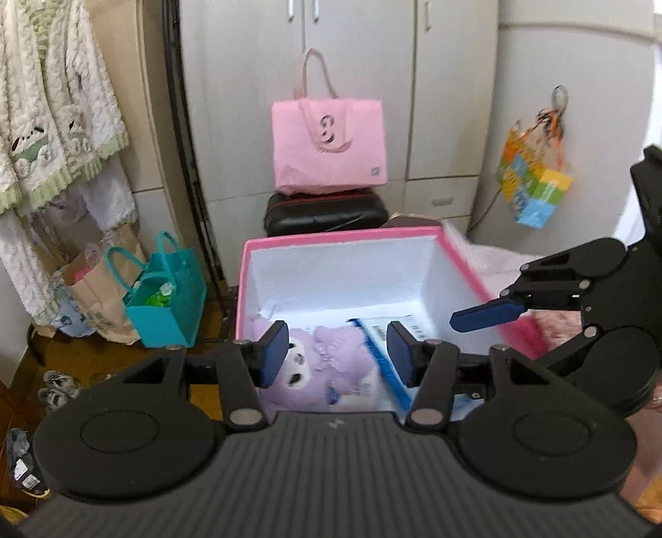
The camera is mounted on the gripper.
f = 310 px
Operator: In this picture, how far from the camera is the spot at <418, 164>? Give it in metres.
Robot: 1.056
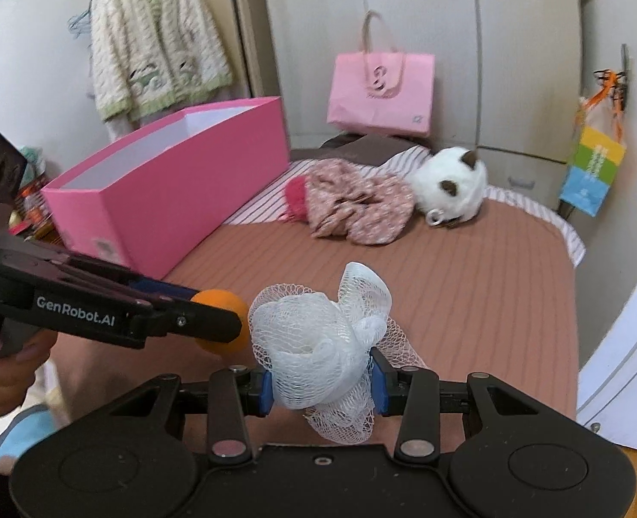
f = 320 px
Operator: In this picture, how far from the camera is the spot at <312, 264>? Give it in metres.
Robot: 0.277
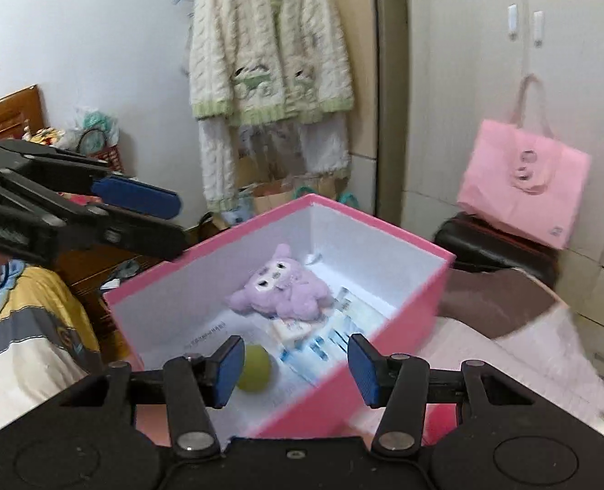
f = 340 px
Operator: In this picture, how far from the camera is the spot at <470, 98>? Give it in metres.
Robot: 0.815
